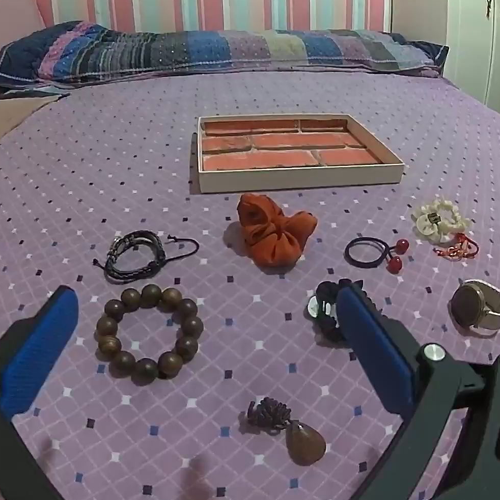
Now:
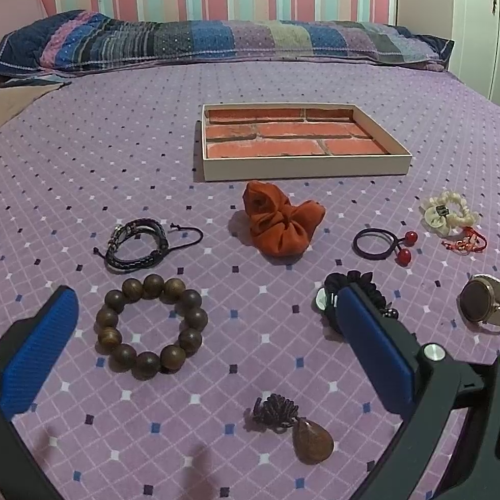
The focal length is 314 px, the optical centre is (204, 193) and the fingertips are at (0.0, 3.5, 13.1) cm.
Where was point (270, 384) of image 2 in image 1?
[264, 389]
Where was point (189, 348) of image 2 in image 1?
[185, 354]
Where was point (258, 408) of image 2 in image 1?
[252, 411]
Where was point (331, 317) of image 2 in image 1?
[324, 324]
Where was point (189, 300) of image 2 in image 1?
[185, 308]
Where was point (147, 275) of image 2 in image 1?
[145, 285]
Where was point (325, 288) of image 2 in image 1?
[317, 296]
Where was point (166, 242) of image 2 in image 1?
[163, 253]
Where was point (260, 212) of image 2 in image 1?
[254, 223]
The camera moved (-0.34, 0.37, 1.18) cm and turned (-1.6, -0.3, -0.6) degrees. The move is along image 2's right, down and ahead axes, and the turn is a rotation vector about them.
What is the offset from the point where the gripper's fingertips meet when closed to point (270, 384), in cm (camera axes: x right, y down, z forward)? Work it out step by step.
Same point in image 1: (264, 389)
Lens distortion: too large to triangulate
Depth ~ 20.3 cm
Right of the camera ~ 5.1 cm
Down from the camera ~ 14.6 cm
Offset = (right, down, depth) - fingertips = (5.1, 14.6, 20.3) - (0.0, 3.5, 13.1) = (5.1, 11.1, 7.2) cm
Would closing now pinch that exact spot? no
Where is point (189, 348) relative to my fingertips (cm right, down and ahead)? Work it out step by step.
Same point in image 1: (185, 354)
Lens distortion: too large to triangulate
Depth ~ 22.1 cm
Right of the camera ~ -1.2 cm
Down from the camera ~ 11.9 cm
Offset = (right, down, depth) - fingertips = (-1.2, 11.9, 22.1) - (0.0, 3.5, 13.1) = (-1.2, 8.4, 9.0) cm
Would closing now pinch that exact spot? no
